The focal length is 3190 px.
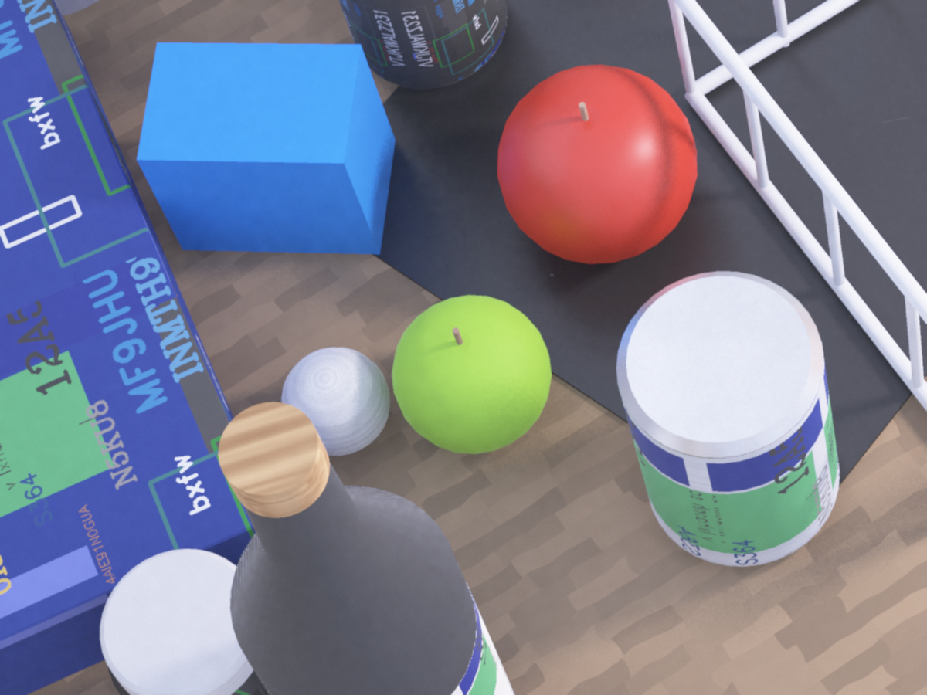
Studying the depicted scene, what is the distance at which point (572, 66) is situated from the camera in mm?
1330

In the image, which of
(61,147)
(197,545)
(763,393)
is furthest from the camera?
(61,147)

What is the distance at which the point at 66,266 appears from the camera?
4.152 feet

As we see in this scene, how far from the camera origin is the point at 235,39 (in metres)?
1.36

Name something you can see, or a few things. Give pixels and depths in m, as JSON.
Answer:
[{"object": "block", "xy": [267, 147], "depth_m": 1.247}, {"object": "can", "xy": [731, 417], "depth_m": 1.126}]

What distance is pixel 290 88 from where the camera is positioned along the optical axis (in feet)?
4.12

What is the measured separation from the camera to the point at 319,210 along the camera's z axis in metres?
1.28

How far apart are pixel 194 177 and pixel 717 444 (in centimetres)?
26.1

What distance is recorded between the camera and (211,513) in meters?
1.21

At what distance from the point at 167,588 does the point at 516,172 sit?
22.2 centimetres

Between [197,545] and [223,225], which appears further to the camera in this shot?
[223,225]

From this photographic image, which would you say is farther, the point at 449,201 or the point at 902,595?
the point at 449,201

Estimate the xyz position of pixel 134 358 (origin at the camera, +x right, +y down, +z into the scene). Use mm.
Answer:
(-128, 4, 1242)

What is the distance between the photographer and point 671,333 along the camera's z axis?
1.15 m

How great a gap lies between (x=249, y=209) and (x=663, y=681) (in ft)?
0.83

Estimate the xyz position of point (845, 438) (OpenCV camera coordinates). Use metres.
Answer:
(0.148, 0.035, 1.236)

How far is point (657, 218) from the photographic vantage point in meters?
1.24

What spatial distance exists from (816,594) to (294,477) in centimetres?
33.9
